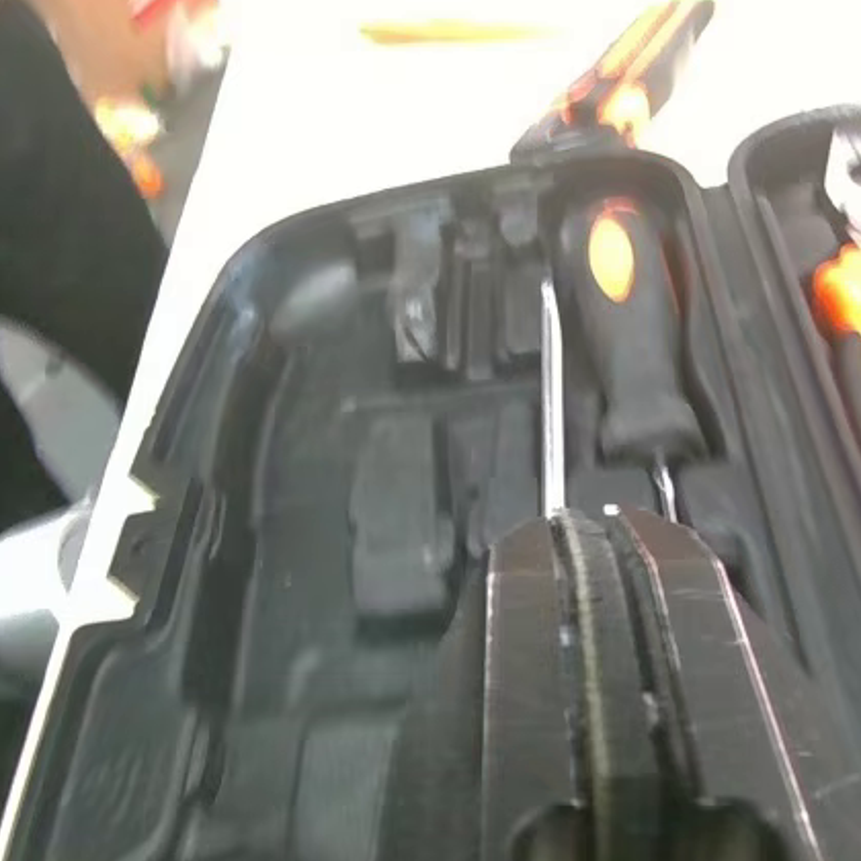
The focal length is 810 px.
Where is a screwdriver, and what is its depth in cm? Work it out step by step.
Position in the image: (611, 251)
Edges: (595, 368), (679, 351)
Apparent span = √((679 - 595)² + (368 - 351)²) = 86 px
Actual span ≈ 2.0 cm
Distance = focal length × actual span / apparent span = 810 × 2.0 / 86 = 18.8 cm
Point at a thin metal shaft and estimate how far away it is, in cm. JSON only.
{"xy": [552, 343], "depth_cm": 19.8}
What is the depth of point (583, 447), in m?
0.178
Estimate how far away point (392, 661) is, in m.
0.156
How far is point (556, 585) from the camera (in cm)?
7.3
